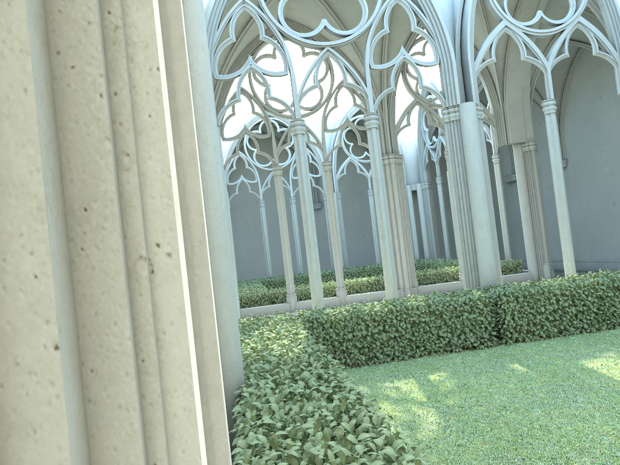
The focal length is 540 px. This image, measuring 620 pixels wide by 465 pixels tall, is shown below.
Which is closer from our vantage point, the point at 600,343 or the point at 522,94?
the point at 600,343

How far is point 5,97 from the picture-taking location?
354 millimetres

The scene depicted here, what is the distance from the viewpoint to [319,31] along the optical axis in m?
9.08

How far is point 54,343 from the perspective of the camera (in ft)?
1.15

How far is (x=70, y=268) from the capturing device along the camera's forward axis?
1.29ft

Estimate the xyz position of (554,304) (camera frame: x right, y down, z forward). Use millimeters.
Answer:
(3814, 1117, 8362)

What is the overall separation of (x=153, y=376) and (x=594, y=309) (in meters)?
9.30

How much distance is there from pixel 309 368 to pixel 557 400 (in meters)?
2.80

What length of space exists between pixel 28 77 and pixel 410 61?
378 inches

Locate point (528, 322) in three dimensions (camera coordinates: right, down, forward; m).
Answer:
(3.42, 1.40, 8.38)

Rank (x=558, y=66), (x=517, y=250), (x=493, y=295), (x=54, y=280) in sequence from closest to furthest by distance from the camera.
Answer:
(x=54, y=280) < (x=493, y=295) < (x=558, y=66) < (x=517, y=250)

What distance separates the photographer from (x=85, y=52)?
0.40 m

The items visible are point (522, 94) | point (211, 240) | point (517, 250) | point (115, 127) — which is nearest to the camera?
point (115, 127)

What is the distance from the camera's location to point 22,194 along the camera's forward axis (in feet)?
1.16

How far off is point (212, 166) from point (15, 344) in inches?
154

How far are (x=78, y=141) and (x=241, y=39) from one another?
42.7 ft

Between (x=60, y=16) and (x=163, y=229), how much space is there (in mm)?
177

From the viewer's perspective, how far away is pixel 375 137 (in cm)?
917

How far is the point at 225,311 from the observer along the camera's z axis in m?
4.12

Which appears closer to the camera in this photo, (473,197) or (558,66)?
(473,197)

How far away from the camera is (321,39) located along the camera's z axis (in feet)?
45.5

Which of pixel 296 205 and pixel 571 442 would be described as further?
pixel 296 205

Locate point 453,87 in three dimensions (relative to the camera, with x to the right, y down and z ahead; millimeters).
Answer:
(2478, -2509, 9291)
